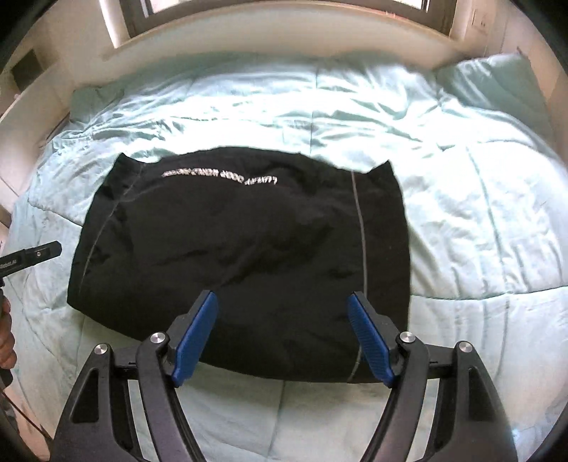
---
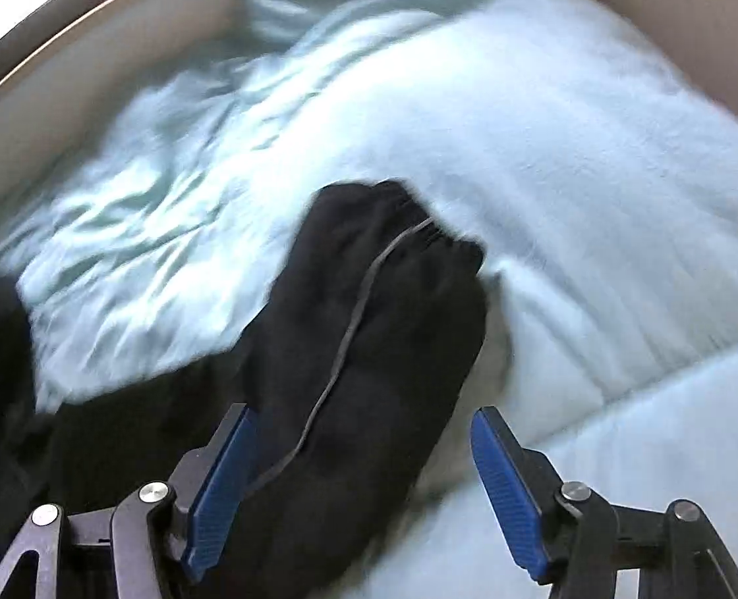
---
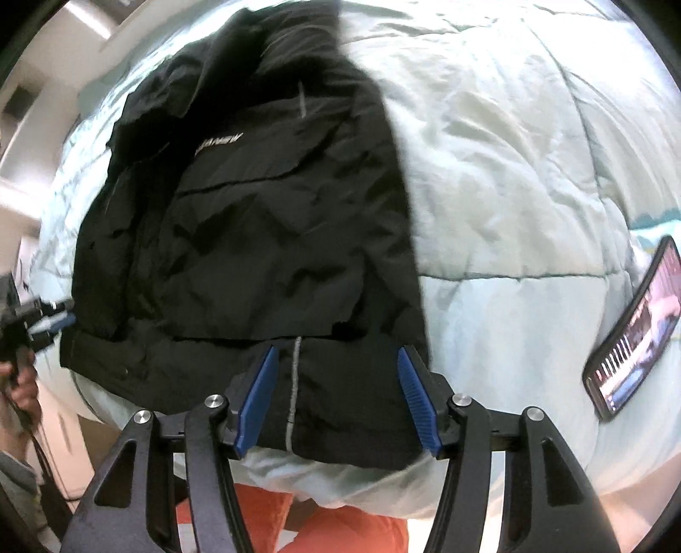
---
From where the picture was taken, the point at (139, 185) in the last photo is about 11 inches away.
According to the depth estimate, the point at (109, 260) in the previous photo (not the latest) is 17 inches from the camera.
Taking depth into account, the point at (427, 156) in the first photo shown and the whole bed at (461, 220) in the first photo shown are 6 inches apart.
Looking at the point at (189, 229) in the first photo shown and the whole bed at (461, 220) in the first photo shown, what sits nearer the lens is the point at (189, 229) in the first photo shown.
